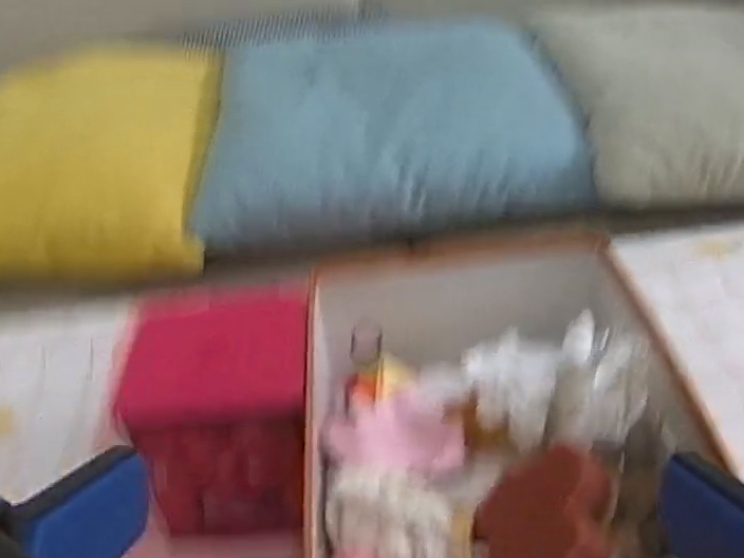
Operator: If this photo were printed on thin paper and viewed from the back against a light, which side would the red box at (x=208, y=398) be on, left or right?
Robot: right
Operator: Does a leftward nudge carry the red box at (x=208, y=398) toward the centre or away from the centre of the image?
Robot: away from the centre
